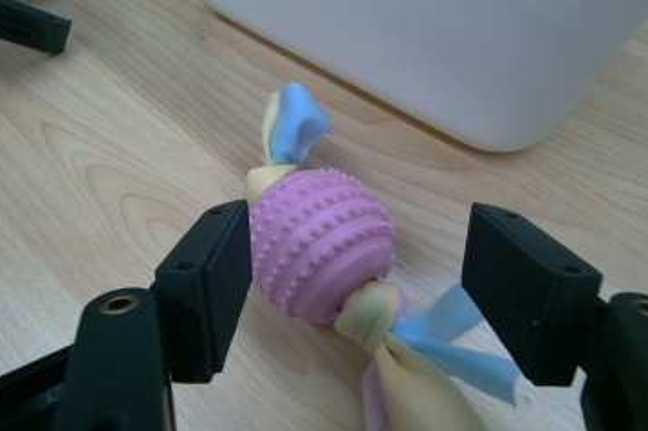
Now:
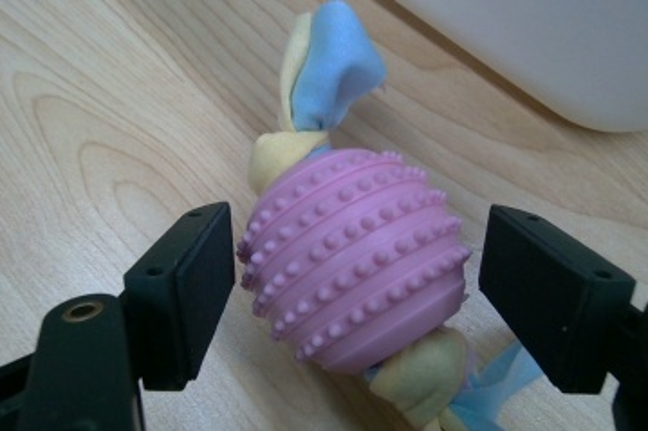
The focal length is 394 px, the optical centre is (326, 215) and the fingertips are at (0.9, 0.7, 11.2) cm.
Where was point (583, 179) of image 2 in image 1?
[492, 187]
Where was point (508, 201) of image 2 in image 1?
[438, 208]
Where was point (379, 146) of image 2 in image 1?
[333, 168]
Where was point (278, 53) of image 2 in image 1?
[260, 119]
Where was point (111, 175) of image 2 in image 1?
[144, 215]
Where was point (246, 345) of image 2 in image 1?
[248, 323]
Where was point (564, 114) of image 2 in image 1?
[469, 143]
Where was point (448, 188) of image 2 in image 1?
[391, 203]
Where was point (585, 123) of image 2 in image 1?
[486, 147]
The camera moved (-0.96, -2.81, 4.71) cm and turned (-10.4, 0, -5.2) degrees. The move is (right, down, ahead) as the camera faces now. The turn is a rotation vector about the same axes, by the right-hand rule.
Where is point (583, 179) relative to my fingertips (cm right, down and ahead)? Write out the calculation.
Same point in image 1: (492, 187)
Lens distortion: small
With the camera's turn undone = (492, 187) rotated by (10.4, 0, 5.2) degrees = (502, 129)
Disparity in x = 502 − 583 = -81 px
Pixels from centre = 502 − 326 = 176 px
Depth = (focal length × move right − pixels from centre × move ahead) / disparity = (394 × (-0.96) − 176 × 4.71) / (-81) = (-378.24 − 828.96) / (-81) = -1207.2 / (-81) = 14.9 cm
Right of the camera ≈ 9.9 cm
Down from the camera ≈ -1.4 cm
From the fingertips = (right, down, depth) − fingertips = (9.9, -1.4, 14.9) − (0.9, 0.7, 11.2) = (9.0, -2.1, 3.7) cm
Between the fingers? no
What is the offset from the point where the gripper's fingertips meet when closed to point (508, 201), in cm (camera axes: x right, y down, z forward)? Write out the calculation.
Same point in image 1: (438, 208)
Lens distortion: small
With the camera's turn undone = (438, 208) rotated by (10.4, 0, 5.2) degrees = (443, 146)
Disparity in x = 443 − 508 = -65 px
Pixels from centre = 443 − 326 = 117 px
Depth = (focal length × move right − pixels from centre × move ahead) / disparity = (394 × (-0.96) − 117 × 4.71) / (-65) = (-378.24 − 551.07) / (-65) = -929.31 / (-65) = 14.3 cm
Right of the camera = (x − centre x) × depth / focal length = (508 − 326) × 14.3 / 394 = 6.6 cm
Down from the camera = (y − centre y) × depth / focal length = (201 − 215) × 14.3 / 394 = -0.5 cm
From the fingertips = (right, down, depth) − fingertips = (6.6, -0.5, 14.3) − (0.9, 0.7, 11.2) = (5.7, -1.2, 3.1) cm
Between the fingers? no
